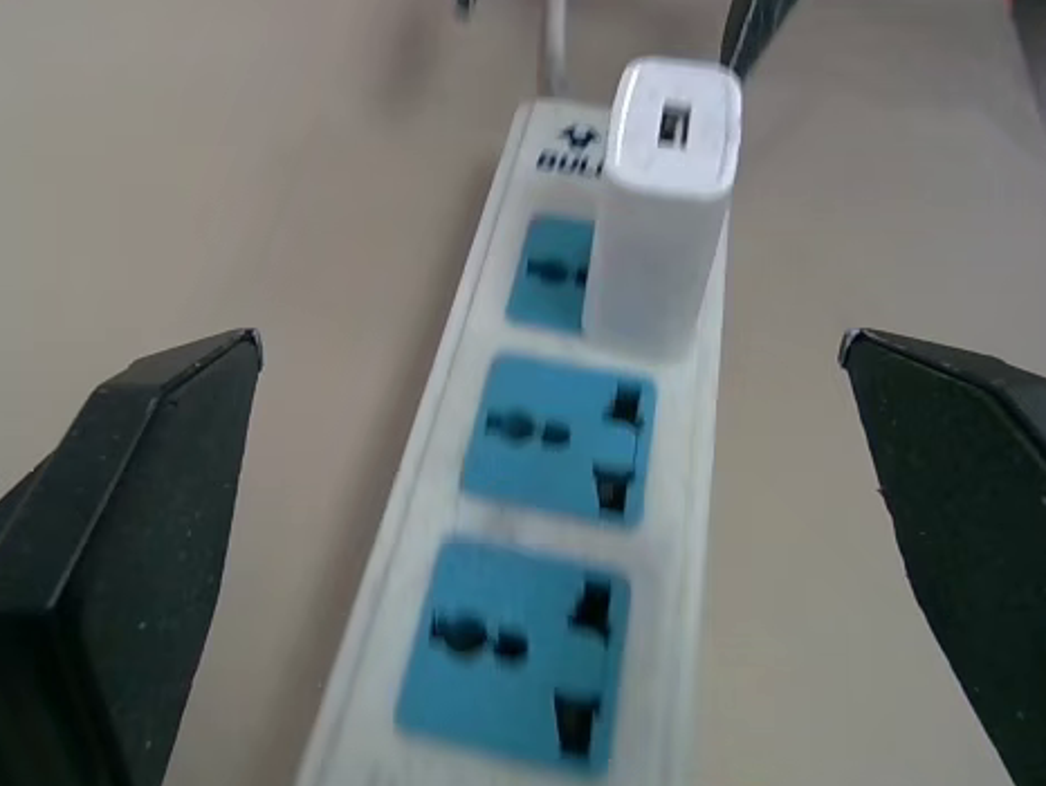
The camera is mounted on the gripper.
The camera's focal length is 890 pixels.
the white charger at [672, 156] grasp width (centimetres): 2.2
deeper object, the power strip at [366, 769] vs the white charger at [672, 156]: white charger
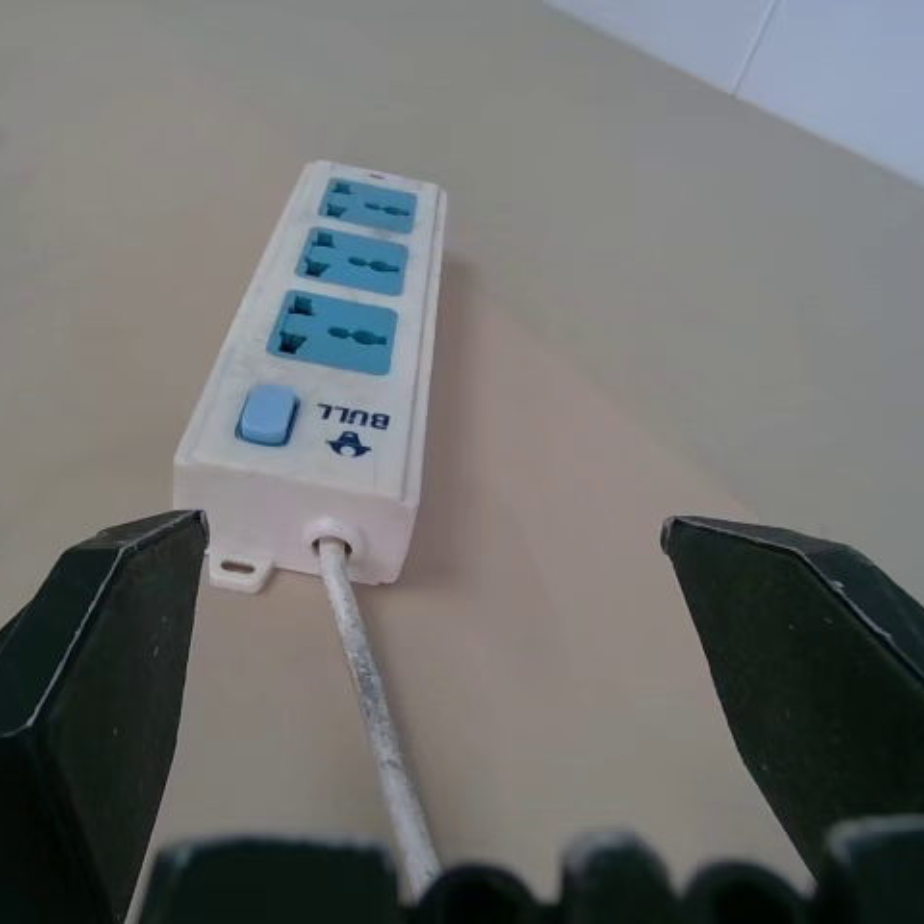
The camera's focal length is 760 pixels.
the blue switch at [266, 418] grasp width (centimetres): 1.2
